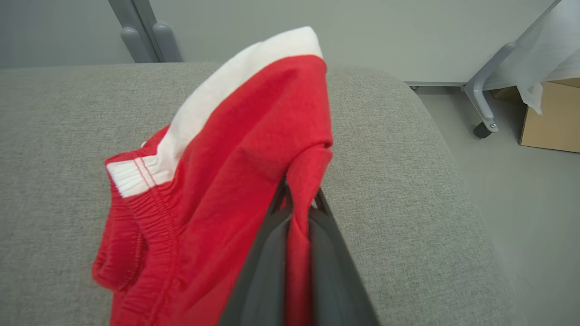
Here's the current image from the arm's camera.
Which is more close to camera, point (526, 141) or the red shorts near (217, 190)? red shorts near (217, 190)
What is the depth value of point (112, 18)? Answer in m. 0.423
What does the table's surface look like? speckled grey
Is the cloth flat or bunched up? bunched up and hanging
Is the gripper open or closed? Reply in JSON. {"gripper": "closed"}
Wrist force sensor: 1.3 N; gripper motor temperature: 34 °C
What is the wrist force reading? The wrist force sensor reads 1.3 N.
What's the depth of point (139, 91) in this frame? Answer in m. 0.183
